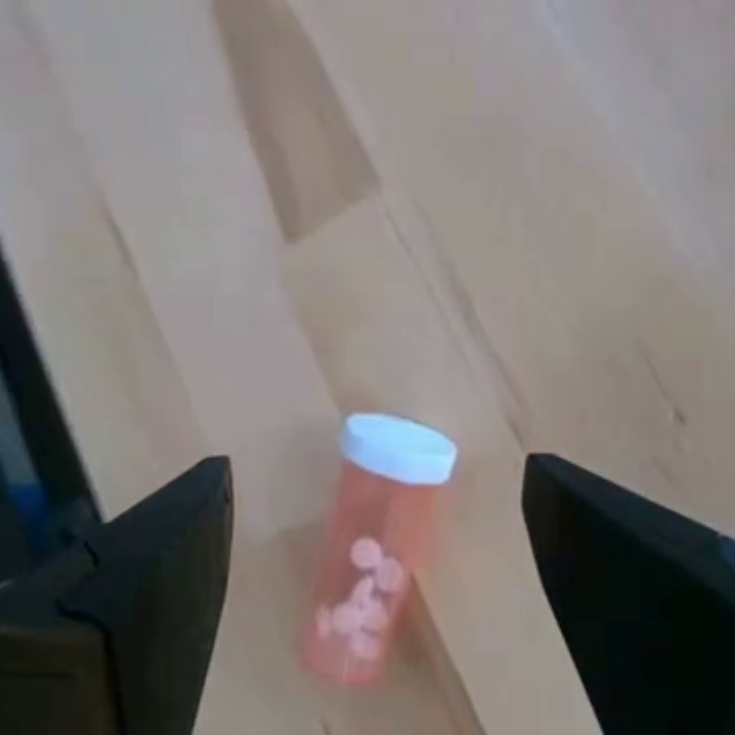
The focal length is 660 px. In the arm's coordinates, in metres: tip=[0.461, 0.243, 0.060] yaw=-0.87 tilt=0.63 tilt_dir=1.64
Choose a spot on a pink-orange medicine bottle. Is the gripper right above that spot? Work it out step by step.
Pink-orange medicine bottle: pixel (401, 458)
Spot straight below the gripper: (487, 445)
Offset right in the picture: about -0.011 m
Offset up in the picture: about -0.001 m
Picture right, in the arm's axes = (cos(yaw), sin(yaw)) = (cos(-0.87), sin(-0.87)) = (0.645, -0.764)
Picture up, in the arm's axes = (-sin(yaw), cos(yaw)) = (0.764, 0.645)
Move = offset right * picture right + offset up * picture up = -0.011 * (0.645, -0.764) + (-0.001) * (0.764, 0.645) = (-0.008, 0.008) m
Target = tip + move = (0.461, 0.243) + (-0.008, 0.008) = (0.453, 0.251) m
Length of the move = sqrt((-0.008)^2 + 0.008^2) = 0.011 m
Lined up (within 0.02 m)? 0.011 < 0.02, so yes
